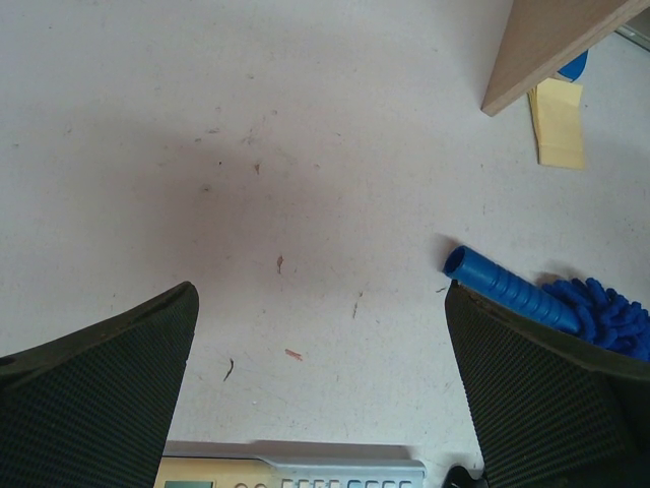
(1) What distance separates point [460, 63] from the camera (centimeters)? Just the number.
Solution: 32.5
(2) For this image, determine the depth of the shelf leg at [555, 46]. [centimeters] Just the number.
Solution: 26.4
(3) Could you estimate how far point [387, 131] is from the camera (centimeters)? Just the number.
Solution: 28.9
(4) depth from camera for the duster handle at [503, 289]
[centimeters] Just the number.
Solution: 26.5
(5) Could you check which is nearer to the camera, point [111, 449] or point [410, 465]?
Solution: point [111, 449]
(6) Point [324, 300]: less than 40 centimetres from camera? Answer yes or no.
Solution: yes
(7) Is the gap between the camera and point [28, 48] smaller than 10 centimetres? Answer yes or no.
Solution: no
